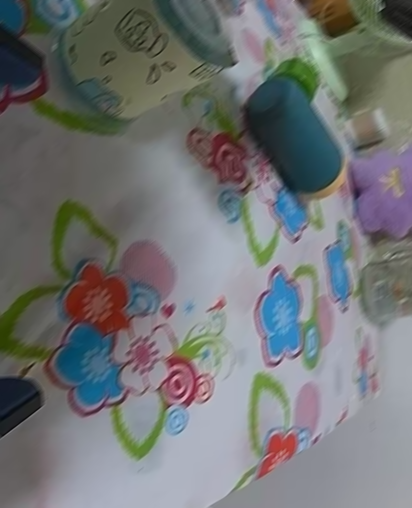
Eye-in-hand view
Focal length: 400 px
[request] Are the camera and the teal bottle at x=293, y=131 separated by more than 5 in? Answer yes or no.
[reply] yes
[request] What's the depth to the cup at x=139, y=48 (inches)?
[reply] 6.0 in
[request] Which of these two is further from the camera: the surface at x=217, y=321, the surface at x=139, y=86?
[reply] the surface at x=217, y=321
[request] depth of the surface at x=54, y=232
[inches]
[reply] 6.4 in
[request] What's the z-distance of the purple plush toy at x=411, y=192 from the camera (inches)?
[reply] 21.5 in
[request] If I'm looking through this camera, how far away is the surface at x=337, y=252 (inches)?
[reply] 18.6 in
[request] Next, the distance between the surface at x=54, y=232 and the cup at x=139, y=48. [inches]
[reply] 3.5 in
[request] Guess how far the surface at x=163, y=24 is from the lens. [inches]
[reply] 5.7 in
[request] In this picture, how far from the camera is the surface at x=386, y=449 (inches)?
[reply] 23.1 in
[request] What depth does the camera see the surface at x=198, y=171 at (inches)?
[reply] 10.2 in
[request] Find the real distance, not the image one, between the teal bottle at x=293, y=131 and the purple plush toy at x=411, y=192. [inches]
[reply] 13.3 in
